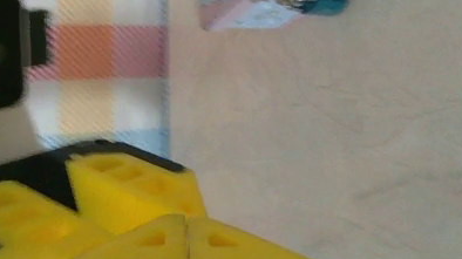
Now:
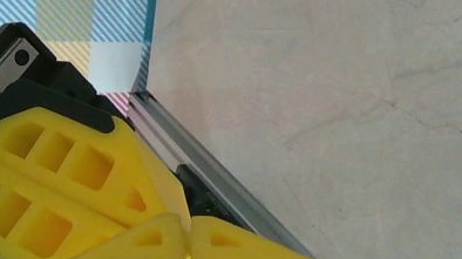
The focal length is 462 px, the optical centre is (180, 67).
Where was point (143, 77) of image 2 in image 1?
hidden
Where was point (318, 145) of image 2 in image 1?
out of view
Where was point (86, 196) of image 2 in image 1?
moved
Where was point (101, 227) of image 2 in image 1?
moved
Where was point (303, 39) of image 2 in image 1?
[280, 167]
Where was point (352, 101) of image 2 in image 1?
[328, 225]
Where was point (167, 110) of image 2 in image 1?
hidden
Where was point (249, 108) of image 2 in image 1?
hidden
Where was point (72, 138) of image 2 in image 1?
moved
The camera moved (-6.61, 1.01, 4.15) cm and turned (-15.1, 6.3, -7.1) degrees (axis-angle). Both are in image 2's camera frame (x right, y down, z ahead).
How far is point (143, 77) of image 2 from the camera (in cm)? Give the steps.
Same point in image 1: hidden, so can't triangulate
Estimated depth: about 78.3 cm
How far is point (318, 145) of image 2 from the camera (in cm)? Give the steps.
Same point in image 1: out of view, so can't triangulate
Estimated depth: about 37.9 cm
